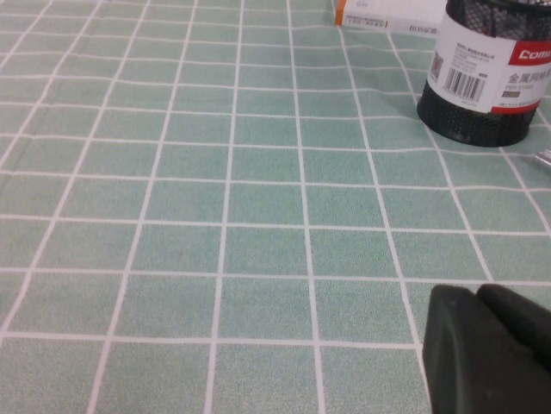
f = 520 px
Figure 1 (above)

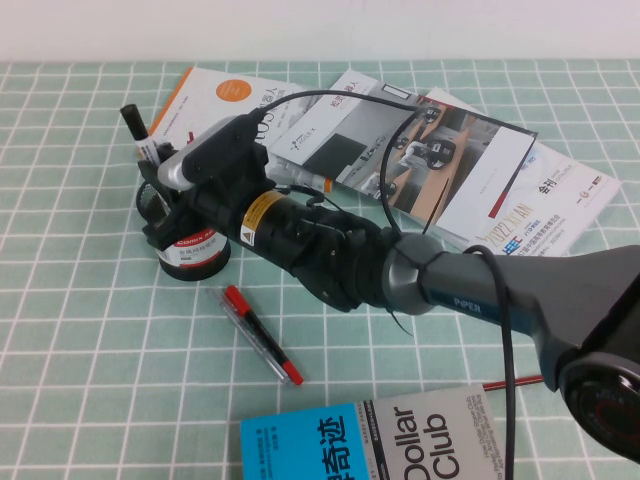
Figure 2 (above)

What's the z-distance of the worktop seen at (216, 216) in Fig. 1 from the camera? 0.320 m
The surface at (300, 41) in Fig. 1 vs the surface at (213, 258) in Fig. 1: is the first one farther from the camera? yep
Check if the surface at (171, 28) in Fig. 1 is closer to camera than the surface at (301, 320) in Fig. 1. nope
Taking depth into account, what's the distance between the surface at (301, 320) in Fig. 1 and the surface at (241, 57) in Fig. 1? 0.308 m
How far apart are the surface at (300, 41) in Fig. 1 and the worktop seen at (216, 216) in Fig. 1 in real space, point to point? 0.265 m
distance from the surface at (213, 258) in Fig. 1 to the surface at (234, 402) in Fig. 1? 0.089 m
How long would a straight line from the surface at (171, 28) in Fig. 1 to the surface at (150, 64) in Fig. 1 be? 0.080 m
